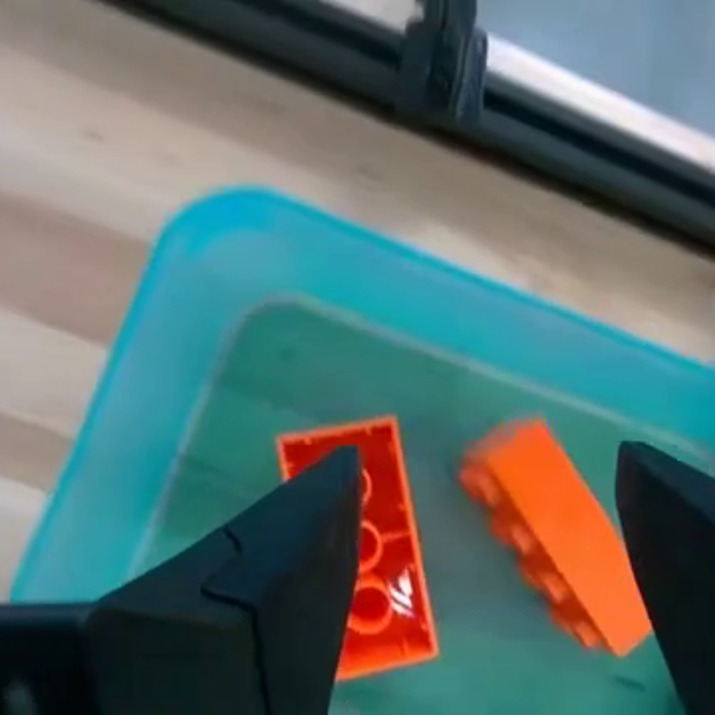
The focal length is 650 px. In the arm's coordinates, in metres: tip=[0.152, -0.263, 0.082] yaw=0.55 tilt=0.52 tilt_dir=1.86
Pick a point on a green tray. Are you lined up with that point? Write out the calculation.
Green tray: at (187, 376)
Going straight down, the gripper lands at: (425, 458)
Gap right in the image ≈ -0.070 m
Gap up in the image ≈ 0.023 m
Image right, in the arm's axes = (cos(yaw), sin(yaw)) = (cos(0.55), sin(0.55)) = (0.853, 0.523)
Image up, in the arm's axes = (-sin(yaw), cos(yaw)) = (-0.523, 0.853)
Move = gap right · image right + gap up · image up = -0.070 · (0.853, 0.523) + 0.023 · (-0.523, 0.853) = (-0.072, -0.017) m
New position = tip + move = (0.152, -0.263) + (-0.072, -0.017) = (0.080, -0.280) m
Length of the move = √((-0.072)² + (-0.017)²) = 0.074 m
Lined up (within 0.02 m)? 0.074 ≥ 0.02, so no
